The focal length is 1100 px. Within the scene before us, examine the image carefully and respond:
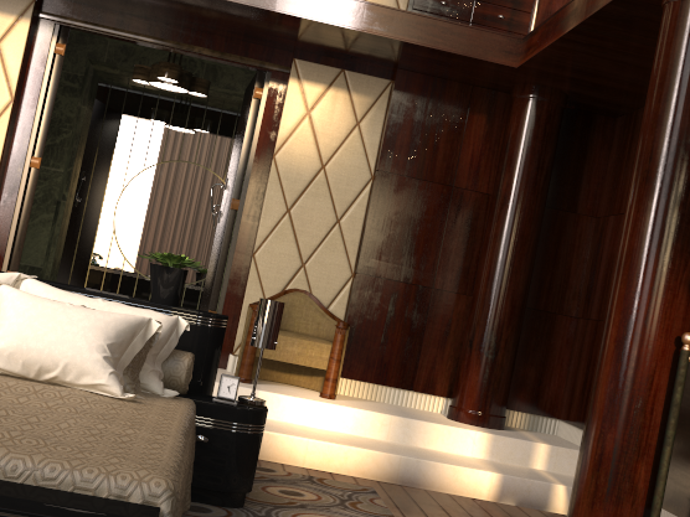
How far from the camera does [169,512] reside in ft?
7.33

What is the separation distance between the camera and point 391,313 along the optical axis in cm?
638

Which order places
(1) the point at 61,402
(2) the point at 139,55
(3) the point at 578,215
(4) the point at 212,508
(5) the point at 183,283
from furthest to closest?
(2) the point at 139,55 > (3) the point at 578,215 > (5) the point at 183,283 > (4) the point at 212,508 > (1) the point at 61,402

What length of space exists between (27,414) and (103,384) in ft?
2.30

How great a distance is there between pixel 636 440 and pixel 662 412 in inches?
5.5

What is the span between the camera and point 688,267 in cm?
391

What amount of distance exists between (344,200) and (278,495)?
97.1 inches

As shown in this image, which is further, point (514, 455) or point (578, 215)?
point (578, 215)

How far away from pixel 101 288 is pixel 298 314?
8.01ft

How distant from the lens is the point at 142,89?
8229 mm

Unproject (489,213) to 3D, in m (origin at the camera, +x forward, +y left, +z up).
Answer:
(6.21, -0.82, 0.25)

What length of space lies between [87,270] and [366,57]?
3.02 meters

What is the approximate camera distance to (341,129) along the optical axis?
6.45 m

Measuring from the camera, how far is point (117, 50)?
789 cm

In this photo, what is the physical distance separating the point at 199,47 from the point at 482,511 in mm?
3184

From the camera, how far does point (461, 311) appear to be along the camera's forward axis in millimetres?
6422

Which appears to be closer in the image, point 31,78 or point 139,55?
point 31,78

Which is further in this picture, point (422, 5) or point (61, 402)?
point (422, 5)

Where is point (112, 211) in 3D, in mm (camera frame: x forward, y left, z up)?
(8188, 1724, 350)

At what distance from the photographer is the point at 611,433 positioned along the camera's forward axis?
3894 mm

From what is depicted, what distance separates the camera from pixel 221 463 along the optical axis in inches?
153

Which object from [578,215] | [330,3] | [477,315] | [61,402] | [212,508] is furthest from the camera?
[578,215]

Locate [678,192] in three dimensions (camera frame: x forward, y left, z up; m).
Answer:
(3.90, -1.19, 0.23)
